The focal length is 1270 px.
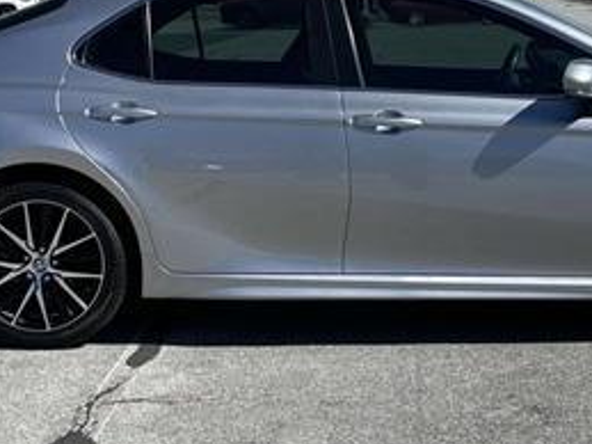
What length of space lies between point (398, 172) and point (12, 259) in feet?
5.51

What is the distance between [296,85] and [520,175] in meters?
1.00

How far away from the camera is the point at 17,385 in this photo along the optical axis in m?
5.14

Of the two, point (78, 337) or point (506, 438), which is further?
point (78, 337)

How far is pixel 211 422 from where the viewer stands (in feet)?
15.4

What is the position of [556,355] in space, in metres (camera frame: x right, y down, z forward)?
(1.09, 0.56, 5.32)

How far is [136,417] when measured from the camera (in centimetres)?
474

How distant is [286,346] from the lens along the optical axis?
18.2ft

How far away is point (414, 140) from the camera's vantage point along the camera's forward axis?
515 centimetres

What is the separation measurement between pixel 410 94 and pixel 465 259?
0.72m

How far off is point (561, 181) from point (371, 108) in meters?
0.83

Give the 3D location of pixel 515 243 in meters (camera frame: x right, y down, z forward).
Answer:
(0.90, 0.09, 5.21)

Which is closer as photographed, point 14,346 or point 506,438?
point 506,438

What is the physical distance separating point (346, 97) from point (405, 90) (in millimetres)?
249

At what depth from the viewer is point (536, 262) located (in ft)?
17.2

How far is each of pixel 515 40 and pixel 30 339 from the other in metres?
2.43

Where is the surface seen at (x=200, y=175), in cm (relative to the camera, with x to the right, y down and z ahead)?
(-40, -20, 526)

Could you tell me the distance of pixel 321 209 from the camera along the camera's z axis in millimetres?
5238

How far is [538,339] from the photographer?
555 centimetres

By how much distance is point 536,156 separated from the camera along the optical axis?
512cm
